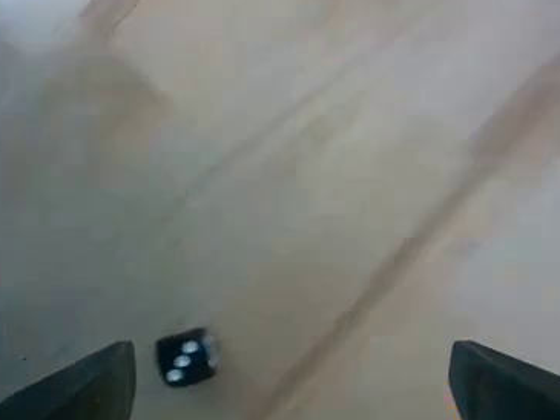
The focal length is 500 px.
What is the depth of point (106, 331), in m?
0.145
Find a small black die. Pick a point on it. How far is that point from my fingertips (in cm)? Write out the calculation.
Where the fingertips would meet: at (297, 359), depth ≈ 11.0 cm
Small black die: at (183, 350), depth ≈ 13.0 cm
Forward = object depth - fingertip depth = 13.0 - 11.0 = 2.0 cm
Right of the fingertips ≈ -2.8 cm
Down from the fingertips ≈ 0.1 cm
Straight-line distance = sqrt(forward^2 + right^2 + down^2) = sqrt(2.0^2 + (-2.8)^2 + 0.1^2) = 3.4 cm
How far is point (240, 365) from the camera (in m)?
0.142
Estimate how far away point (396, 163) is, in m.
0.140
